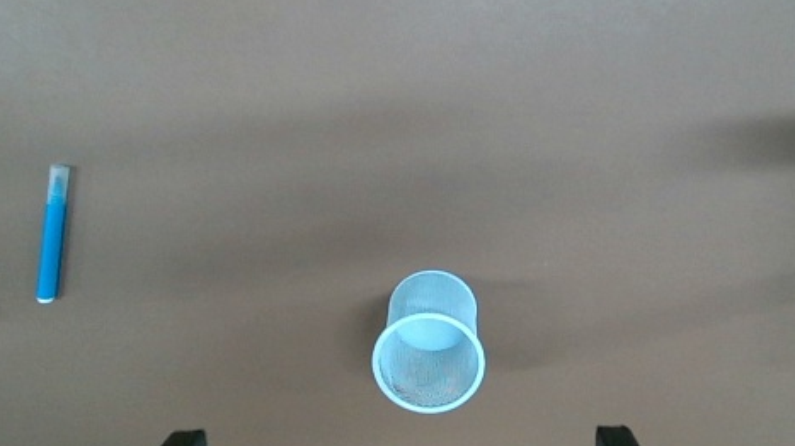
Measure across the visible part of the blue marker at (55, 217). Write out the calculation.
Actual size ≈ 13.1 cm
Edges: (46, 302), (61, 165)
Size in the image = sqrt((61 - 46)^2 + (302 - 165)^2) = 138 px
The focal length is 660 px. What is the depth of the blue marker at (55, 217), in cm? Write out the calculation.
Depth = focal length * actual size / size in the image = 660 * 13.1 / 138 = 62.7 cm
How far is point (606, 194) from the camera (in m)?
0.589
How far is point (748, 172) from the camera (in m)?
0.583
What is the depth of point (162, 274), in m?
0.611
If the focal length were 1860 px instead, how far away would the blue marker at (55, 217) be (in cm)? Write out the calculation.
Depth = focal length * actual size / size in the image = 1860 * 13.1 / 138 = 176.6 cm
